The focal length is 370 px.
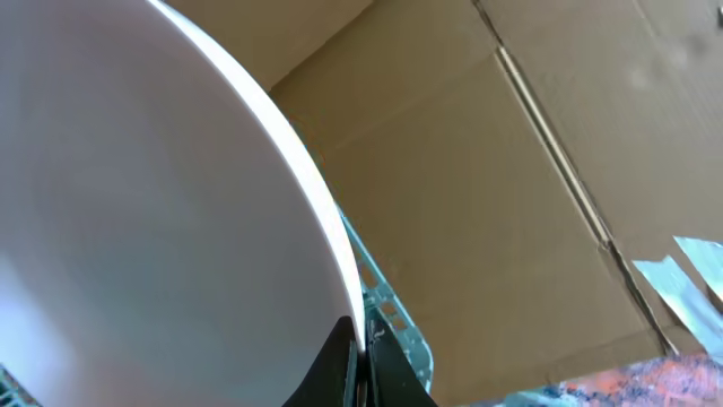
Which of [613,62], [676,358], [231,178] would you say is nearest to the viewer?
[231,178]

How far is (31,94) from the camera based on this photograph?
0.349 feet

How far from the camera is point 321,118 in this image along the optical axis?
0.76 metres

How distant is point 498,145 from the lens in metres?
0.65

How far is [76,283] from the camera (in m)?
0.13

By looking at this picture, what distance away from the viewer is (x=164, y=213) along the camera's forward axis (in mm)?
109

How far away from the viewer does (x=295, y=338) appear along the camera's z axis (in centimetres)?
10.7

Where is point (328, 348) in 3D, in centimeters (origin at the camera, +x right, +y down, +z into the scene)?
(-0.7, 2.9, 7.3)

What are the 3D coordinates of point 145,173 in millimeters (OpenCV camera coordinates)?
(-63, -9, 106)

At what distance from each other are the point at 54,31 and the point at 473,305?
729 millimetres

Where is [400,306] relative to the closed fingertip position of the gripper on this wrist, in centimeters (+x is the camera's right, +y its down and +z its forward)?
(6.6, 14.4, 54.3)

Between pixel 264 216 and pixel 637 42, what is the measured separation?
68.2 centimetres

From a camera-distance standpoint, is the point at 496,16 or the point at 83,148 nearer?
the point at 83,148

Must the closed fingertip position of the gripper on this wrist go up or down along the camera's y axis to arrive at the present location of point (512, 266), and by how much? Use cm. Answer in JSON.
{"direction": "down", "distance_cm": 8.0}

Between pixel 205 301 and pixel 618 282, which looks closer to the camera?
pixel 205 301

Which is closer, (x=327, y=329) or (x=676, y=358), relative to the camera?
(x=327, y=329)

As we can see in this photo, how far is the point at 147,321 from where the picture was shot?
0.416ft

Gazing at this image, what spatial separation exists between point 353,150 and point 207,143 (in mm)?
663

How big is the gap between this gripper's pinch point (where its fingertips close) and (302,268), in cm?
2.3

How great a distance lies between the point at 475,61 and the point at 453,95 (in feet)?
0.22

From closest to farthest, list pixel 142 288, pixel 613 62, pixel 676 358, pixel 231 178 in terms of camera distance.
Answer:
pixel 231 178
pixel 142 288
pixel 613 62
pixel 676 358

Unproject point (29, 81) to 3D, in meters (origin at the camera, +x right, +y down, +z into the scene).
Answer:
(-0.096, -0.035, 0.105)

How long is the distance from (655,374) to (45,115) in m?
0.85

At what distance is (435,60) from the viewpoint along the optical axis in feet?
2.17

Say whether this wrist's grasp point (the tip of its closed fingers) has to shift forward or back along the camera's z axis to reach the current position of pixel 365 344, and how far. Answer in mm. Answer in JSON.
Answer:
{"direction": "back", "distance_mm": 17}

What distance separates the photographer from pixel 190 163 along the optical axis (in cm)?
10.0

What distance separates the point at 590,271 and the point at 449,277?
0.24 meters
